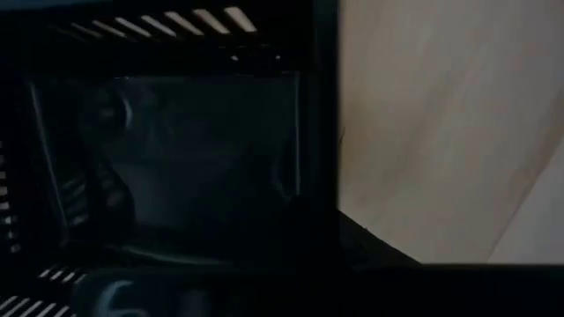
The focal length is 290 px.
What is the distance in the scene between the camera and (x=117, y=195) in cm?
18.8

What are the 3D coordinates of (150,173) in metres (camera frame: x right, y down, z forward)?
(-0.085, 0.007, 0.180)

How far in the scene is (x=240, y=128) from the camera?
0.558 ft

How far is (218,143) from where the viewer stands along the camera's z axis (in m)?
0.172

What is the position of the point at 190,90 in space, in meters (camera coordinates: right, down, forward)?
(-0.055, -0.042, 0.169)

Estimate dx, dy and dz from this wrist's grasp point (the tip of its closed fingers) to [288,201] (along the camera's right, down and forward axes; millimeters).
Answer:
(-7, 5, 66)

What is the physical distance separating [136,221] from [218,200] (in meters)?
0.060

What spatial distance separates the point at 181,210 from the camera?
18.1 centimetres

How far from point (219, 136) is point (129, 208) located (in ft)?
0.264

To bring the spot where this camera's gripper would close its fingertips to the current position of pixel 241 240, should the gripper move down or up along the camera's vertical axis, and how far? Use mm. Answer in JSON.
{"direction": "down", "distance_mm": 32}

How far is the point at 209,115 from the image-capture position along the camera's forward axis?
17.0 centimetres

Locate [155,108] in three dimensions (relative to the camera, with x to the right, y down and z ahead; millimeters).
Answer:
(-78, -32, 172)

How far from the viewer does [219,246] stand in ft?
0.607

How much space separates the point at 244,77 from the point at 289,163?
56mm

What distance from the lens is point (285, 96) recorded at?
6.49 inches

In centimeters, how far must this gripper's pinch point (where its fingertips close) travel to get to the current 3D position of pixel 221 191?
8.4

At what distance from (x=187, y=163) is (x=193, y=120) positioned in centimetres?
2.7

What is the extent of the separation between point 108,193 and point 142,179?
0.092ft

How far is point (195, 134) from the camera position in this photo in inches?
6.76

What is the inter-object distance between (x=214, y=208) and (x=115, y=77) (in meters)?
0.099

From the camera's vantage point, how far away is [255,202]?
17.8 centimetres
